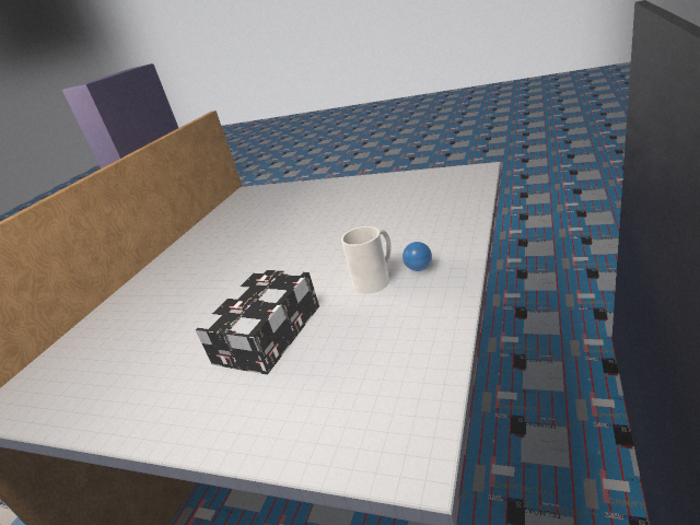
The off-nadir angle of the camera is 61 degrees.
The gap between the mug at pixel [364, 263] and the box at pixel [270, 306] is 0.075 metres.
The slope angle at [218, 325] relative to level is 0 degrees.
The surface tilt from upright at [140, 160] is 0 degrees.
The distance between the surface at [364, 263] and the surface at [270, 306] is 0.189 metres.
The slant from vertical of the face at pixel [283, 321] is 0 degrees.
